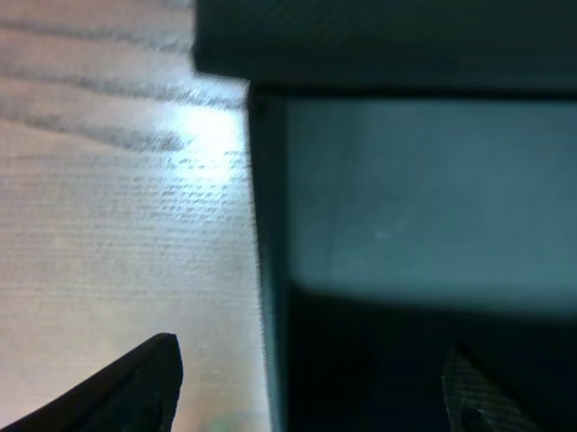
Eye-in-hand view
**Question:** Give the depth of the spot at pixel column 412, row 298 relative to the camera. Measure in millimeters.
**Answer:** Maybe 179 millimeters.

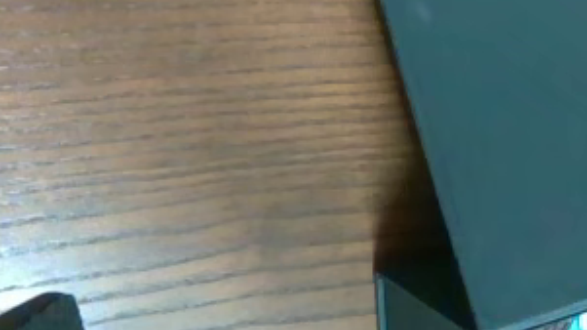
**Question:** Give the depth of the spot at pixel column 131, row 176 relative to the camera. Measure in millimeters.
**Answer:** Maybe 244 millimeters.

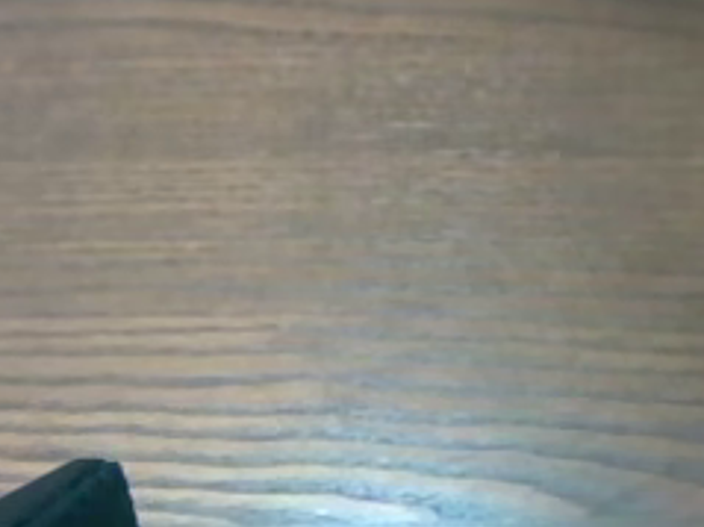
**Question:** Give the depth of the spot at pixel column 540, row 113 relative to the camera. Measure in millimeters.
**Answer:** Maybe 382 millimeters.

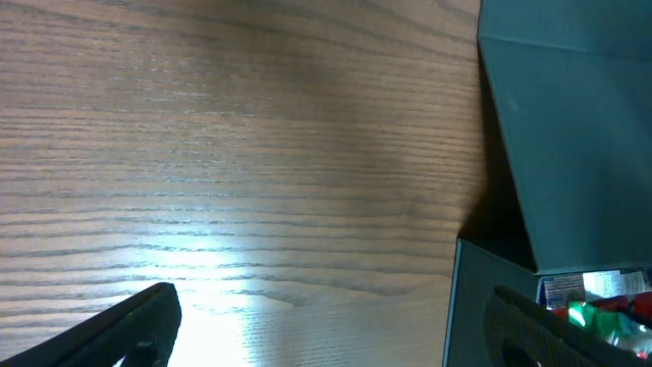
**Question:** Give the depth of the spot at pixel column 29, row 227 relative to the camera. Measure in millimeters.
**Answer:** Maybe 200 millimeters.

